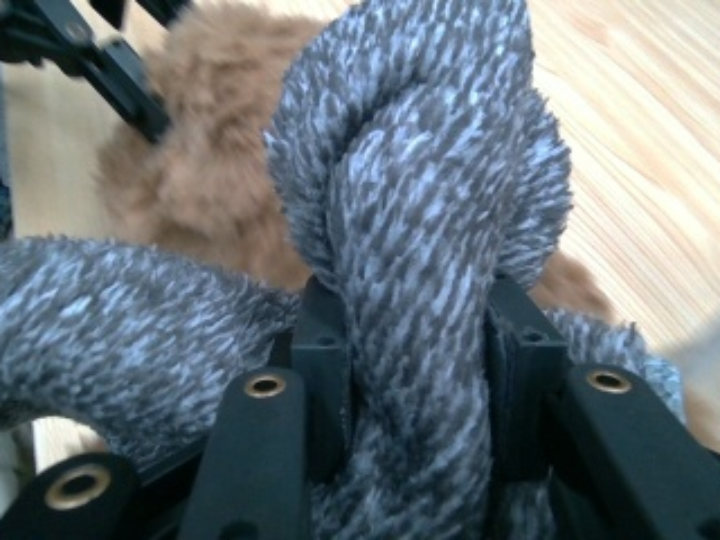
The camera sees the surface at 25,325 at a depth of 11 centimeters.
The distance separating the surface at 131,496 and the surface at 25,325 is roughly 7 centimeters.
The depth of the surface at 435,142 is 7 centimeters.
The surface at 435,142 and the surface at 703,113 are 37 centimeters apart.
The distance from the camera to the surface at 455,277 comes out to 7 centimeters.
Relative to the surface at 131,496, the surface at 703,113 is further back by 28 centimeters.
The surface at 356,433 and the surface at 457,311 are 3 centimeters apart.
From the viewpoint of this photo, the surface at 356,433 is 8 centimeters away.
